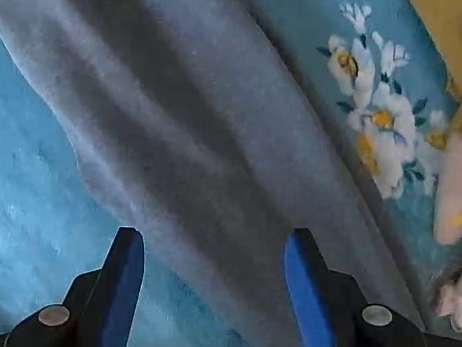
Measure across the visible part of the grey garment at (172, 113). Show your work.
Actual size ≈ 17.5 cm
Edge pixels: (80, 171), (274, 50)
Size in the image = √((274 − 80)² + (171 − 50)²) = 229 px
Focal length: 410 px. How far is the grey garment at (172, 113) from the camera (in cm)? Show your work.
Distance = focal length × actual size ÷ size in the image = 410 × 17.5 ÷ 229 = 31.3 cm
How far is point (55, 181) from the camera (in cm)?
30.3
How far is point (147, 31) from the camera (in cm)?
29.9
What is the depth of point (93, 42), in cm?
28.0
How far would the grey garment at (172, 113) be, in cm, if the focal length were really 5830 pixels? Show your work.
Distance = focal length × actual size ÷ size in the image = 5830 × 17.5 ÷ 229 = 445.5 cm
